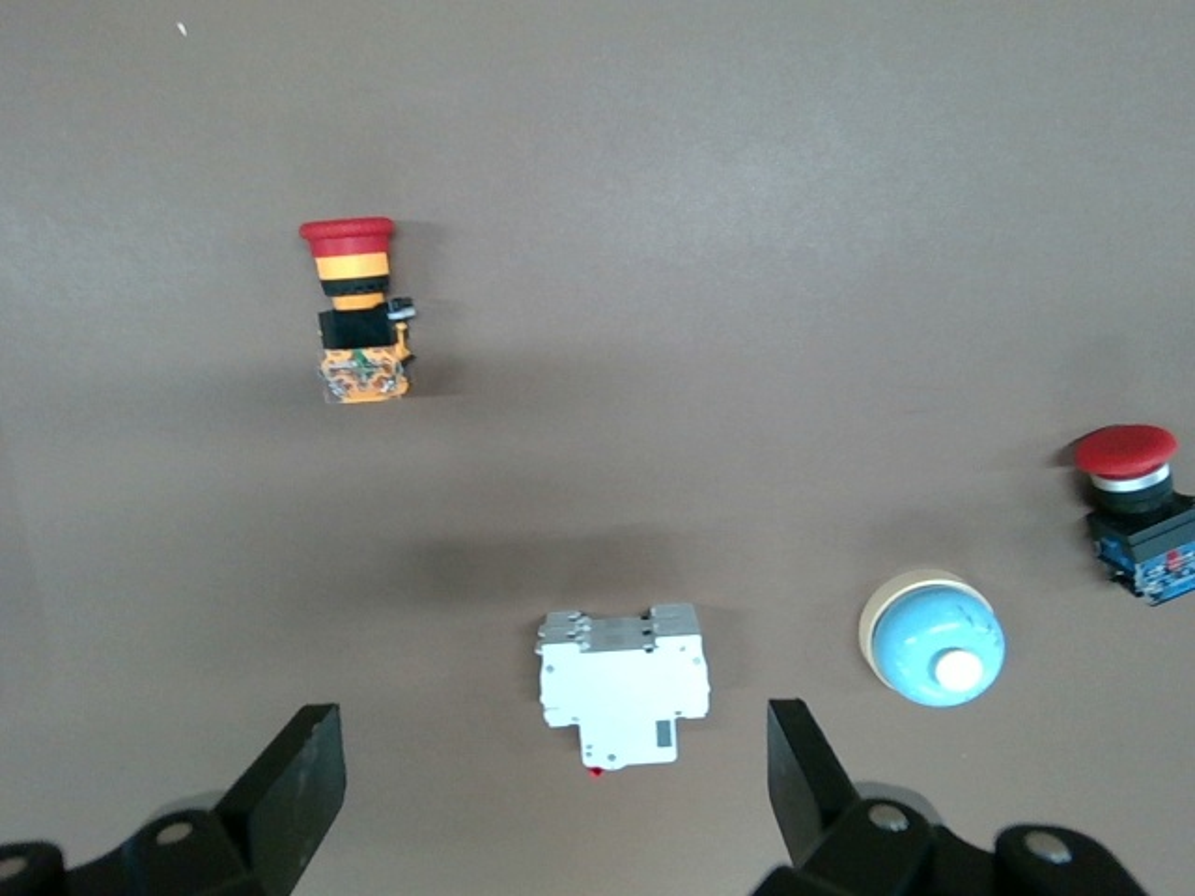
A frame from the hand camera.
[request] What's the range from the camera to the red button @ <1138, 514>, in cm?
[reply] approx. 32.9 centimetres
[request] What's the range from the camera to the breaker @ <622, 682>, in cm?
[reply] approx. 33.3 centimetres
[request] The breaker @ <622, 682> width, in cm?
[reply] approx. 7.9 centimetres
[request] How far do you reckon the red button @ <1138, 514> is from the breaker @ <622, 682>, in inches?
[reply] approx. 9.8 inches
